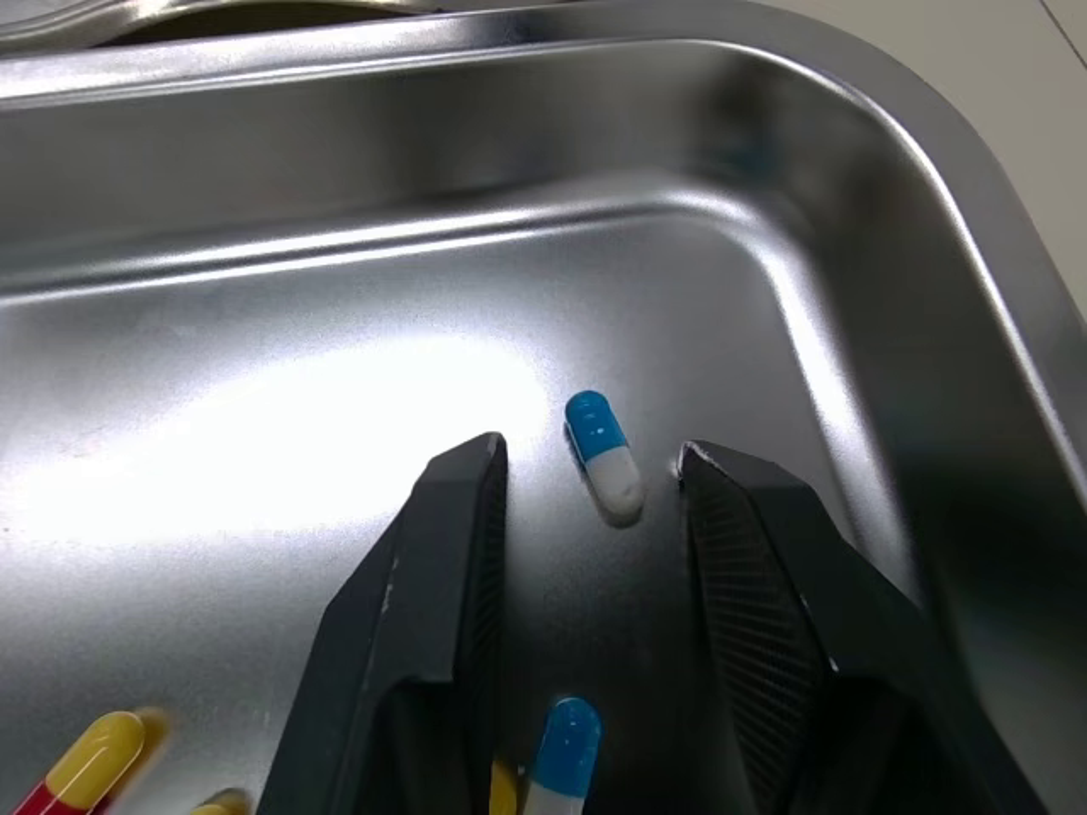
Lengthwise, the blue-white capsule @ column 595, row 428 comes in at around 2 centimetres.
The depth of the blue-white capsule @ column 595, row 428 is 10 centimetres.
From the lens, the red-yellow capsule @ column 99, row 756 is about 8 centimetres away.
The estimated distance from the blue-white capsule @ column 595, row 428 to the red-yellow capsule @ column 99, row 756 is 8 centimetres.
